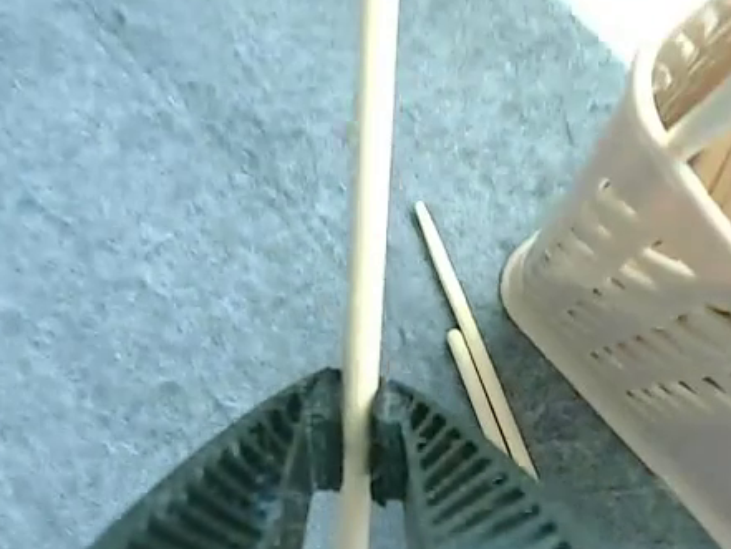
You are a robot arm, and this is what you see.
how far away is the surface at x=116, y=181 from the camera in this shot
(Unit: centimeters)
28.5 centimeters
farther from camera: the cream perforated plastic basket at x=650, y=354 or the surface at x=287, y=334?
The surface at x=287, y=334
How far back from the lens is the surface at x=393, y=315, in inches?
10.7 inches
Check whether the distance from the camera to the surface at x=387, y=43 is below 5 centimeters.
Nope
